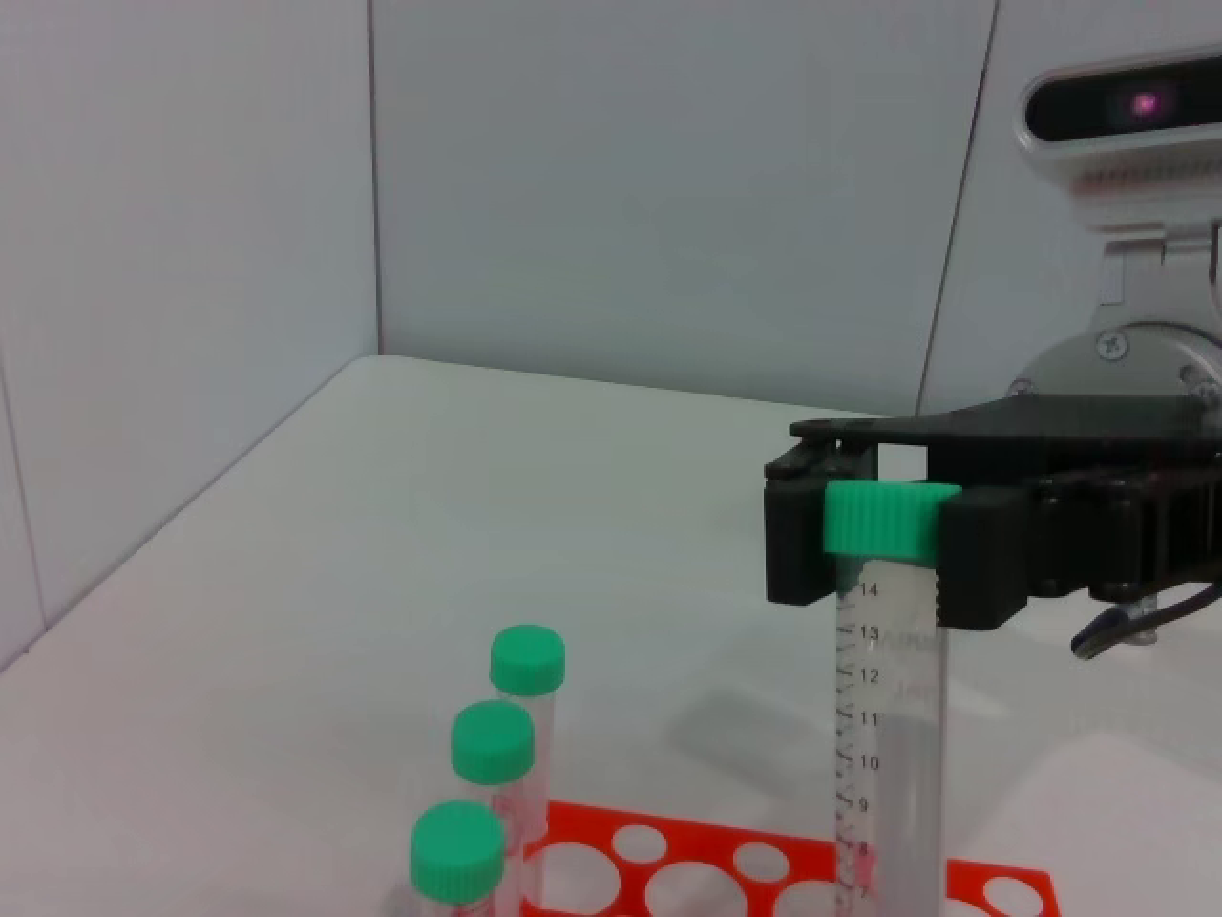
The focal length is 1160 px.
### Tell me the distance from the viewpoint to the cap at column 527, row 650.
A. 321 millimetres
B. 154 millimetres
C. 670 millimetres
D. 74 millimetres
A. 321 millimetres

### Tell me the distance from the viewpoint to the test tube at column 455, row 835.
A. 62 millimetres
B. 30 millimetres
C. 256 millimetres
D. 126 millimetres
C. 256 millimetres

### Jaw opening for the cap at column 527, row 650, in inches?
0.8 inches

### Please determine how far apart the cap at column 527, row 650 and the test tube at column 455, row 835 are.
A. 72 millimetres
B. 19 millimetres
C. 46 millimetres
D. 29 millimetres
A. 72 millimetres

